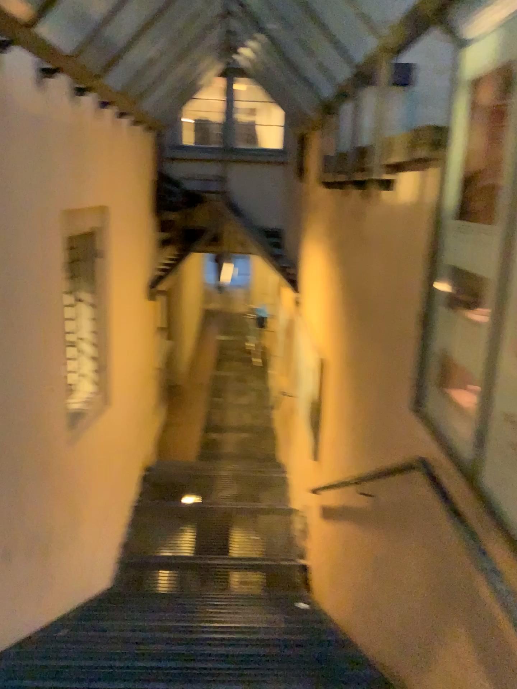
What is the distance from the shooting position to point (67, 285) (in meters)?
4.64

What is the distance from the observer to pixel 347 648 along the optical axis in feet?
8.81

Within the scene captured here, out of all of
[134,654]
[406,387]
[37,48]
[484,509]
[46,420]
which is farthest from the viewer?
[46,420]

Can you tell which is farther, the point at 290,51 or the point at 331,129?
the point at 331,129

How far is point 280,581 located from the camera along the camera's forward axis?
4715 millimetres

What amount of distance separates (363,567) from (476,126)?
1973mm

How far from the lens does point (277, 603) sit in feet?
13.0

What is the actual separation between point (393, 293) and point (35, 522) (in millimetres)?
2517

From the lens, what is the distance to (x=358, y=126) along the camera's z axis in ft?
14.6

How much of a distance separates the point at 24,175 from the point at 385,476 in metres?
2.39

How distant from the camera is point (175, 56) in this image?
13.3ft

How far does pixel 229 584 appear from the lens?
14.9 ft

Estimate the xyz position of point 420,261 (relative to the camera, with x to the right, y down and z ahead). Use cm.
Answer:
(59, -28, 209)

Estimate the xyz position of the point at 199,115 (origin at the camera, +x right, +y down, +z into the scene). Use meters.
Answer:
(-0.44, -1.66, 4.30)

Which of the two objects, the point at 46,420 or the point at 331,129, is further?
the point at 331,129

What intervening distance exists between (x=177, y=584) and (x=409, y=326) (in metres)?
3.20

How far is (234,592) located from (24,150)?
3.35m

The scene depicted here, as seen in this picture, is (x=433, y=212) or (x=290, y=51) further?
(x=290, y=51)

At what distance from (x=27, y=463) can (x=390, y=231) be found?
236 cm

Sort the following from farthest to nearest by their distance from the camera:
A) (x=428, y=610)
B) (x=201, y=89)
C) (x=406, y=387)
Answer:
1. (x=201, y=89)
2. (x=406, y=387)
3. (x=428, y=610)

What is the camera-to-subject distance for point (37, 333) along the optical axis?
3.28 meters

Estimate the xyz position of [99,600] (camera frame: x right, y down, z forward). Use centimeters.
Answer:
(-107, 178, 388)

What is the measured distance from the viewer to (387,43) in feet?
7.68
